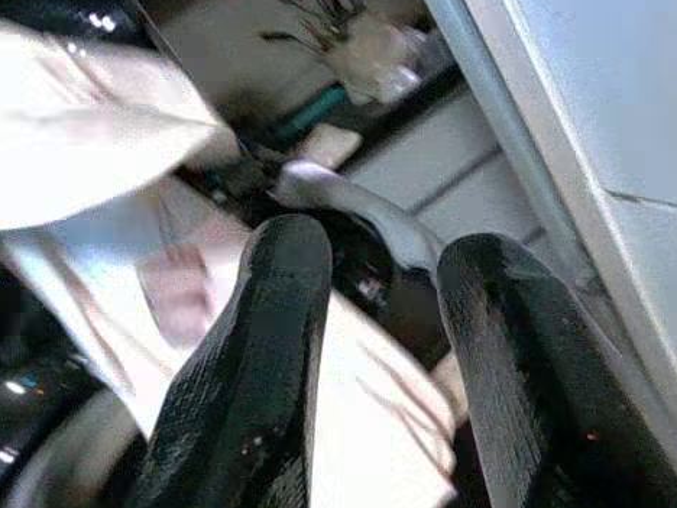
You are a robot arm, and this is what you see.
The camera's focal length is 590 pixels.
(1) Tell me the distance between the camera and pixel (612,31).
Solution: 22.6 cm.
(2) Not the pixel distance, the real one: how far is pixel (250,362) from pixel (561,51)?
Solution: 24.8 cm.
(3) Between pixel (355,398) and pixel (360,248), how much farther out is the latter?
Solution: 7.6 cm.
(4) For this image, is pixel (250,362) less than 2.7 cm away from the camera? Yes or no?
Solution: No.
